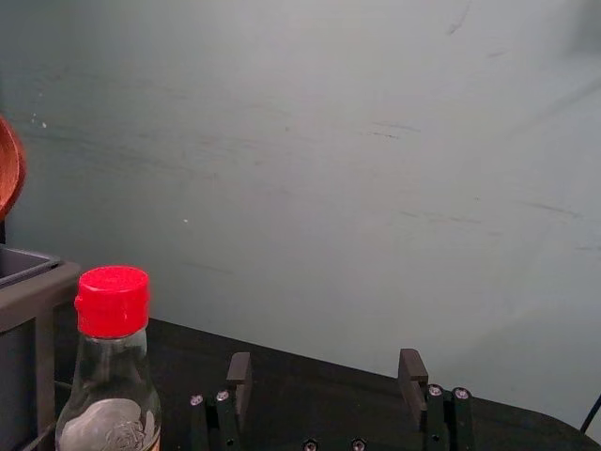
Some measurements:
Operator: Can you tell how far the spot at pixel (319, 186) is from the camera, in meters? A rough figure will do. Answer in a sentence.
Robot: From the viewpoint of this photo, the spot at pixel (319, 186) is 0.68 meters away.
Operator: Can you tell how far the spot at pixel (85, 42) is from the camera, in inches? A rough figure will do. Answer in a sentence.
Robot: In camera coordinates, the spot at pixel (85, 42) has a depth of 27 inches.
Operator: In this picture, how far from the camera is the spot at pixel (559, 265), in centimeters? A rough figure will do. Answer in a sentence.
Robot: The spot at pixel (559, 265) lies at roughly 64 centimeters from the camera.
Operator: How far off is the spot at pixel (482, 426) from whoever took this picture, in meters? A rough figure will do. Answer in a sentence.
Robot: The estimated depth of the spot at pixel (482, 426) from the camera is 0.35 meters.
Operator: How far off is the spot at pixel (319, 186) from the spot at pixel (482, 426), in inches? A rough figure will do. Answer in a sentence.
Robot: In the real scene, the spot at pixel (482, 426) and the spot at pixel (319, 186) are separated by 17 inches, point to point.
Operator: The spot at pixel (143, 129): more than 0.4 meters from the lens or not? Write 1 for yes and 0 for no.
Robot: 1
